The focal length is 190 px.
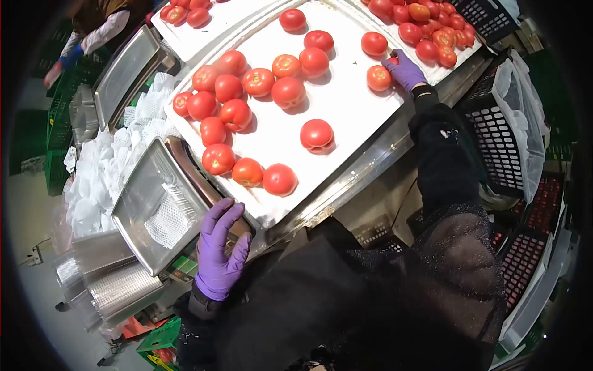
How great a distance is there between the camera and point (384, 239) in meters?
1.26

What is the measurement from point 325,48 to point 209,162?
1.194 feet

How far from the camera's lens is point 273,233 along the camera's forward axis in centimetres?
49.1

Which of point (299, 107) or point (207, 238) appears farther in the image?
point (299, 107)

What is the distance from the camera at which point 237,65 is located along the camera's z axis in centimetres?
35.6

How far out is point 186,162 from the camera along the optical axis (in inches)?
16.31

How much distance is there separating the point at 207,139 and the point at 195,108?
0.282 feet

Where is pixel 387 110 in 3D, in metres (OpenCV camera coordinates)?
(0.215, -0.180, 0.387)

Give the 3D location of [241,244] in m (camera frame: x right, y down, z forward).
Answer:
(-0.078, 0.083, 0.258)

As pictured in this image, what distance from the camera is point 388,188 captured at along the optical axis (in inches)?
47.73

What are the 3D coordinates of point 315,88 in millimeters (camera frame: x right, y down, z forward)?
(45, -237, 414)

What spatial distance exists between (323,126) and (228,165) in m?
0.21

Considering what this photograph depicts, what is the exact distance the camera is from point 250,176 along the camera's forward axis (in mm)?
380

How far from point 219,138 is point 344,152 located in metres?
0.28

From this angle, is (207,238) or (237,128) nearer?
(207,238)

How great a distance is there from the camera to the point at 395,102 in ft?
1.26

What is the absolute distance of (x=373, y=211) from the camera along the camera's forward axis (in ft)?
4.05

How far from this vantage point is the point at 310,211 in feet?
1.56

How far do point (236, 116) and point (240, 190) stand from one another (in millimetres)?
168

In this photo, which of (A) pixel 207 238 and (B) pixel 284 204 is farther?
(B) pixel 284 204

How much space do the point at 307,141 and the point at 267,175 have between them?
0.11m
